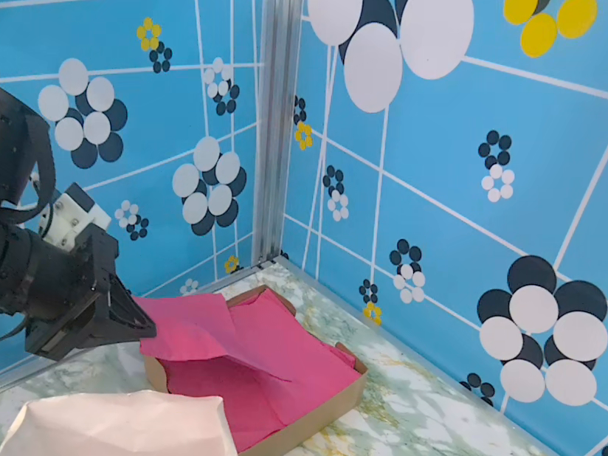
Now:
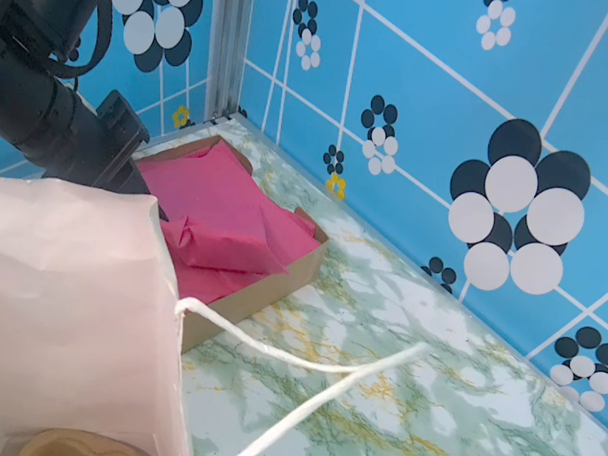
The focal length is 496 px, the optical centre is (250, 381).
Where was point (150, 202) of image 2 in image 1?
[218, 401]
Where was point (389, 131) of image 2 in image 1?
[416, 267]
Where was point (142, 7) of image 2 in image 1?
[197, 189]
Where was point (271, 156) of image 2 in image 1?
[311, 293]
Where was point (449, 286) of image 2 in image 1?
[489, 399]
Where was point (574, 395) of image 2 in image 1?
out of view
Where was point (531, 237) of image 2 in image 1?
[561, 355]
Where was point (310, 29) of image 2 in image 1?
[338, 190]
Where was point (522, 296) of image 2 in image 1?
[561, 408]
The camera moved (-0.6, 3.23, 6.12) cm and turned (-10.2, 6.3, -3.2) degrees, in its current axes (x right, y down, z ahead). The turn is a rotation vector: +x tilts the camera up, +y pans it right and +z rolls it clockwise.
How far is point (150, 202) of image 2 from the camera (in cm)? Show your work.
In image 1: (218, 401)
Lens distortion: small, but non-square pixels can throw off triangulation
Estimated depth: about 21.5 cm
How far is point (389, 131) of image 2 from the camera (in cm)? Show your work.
In image 1: (416, 267)
Lens distortion: small, but non-square pixels can throw off triangulation
Estimated depth: about 61.9 cm
